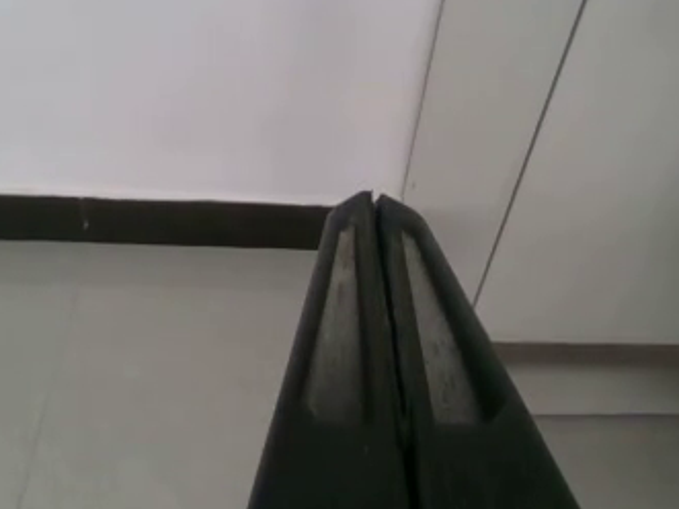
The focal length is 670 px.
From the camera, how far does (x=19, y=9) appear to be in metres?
0.701

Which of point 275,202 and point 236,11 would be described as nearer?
point 236,11

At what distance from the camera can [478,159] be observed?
630 millimetres

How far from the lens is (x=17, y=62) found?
2.423 feet

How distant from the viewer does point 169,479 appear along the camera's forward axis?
729mm

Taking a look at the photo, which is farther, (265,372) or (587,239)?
(265,372)

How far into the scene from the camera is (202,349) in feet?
2.758

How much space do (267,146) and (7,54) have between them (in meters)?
0.319

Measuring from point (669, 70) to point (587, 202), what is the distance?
131mm

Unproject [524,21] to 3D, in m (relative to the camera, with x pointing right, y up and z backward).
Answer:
(0.144, 0.183, -0.520)

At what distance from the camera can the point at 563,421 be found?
86.4 centimetres

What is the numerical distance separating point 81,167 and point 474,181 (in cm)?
50.4

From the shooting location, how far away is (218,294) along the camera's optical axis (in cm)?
89.8

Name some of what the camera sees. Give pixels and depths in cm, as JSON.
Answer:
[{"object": "cabinet", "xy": [651, 95], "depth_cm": 51.9}]

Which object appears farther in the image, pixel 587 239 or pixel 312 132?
pixel 312 132

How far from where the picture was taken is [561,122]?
52.3cm

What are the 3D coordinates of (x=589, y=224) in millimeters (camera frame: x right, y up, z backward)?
(227, 27, -611)

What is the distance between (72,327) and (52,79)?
1.006 feet
